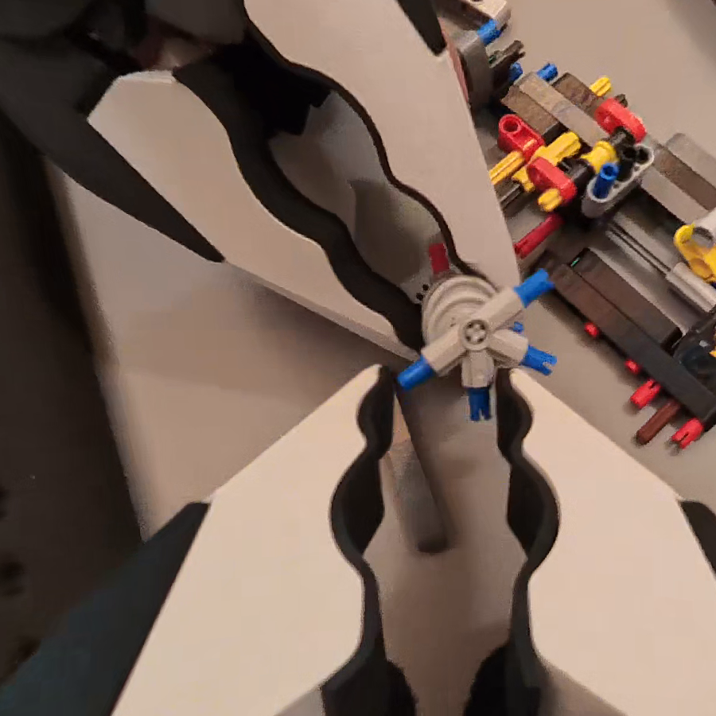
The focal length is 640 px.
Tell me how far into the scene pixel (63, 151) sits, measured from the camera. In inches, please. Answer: Roughly 6.5 in
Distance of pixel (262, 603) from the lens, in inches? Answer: Roughly 3.0 in
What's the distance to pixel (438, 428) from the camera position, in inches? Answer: Roughly 7.4 in
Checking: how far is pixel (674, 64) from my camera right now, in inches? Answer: Roughly 8.3 in
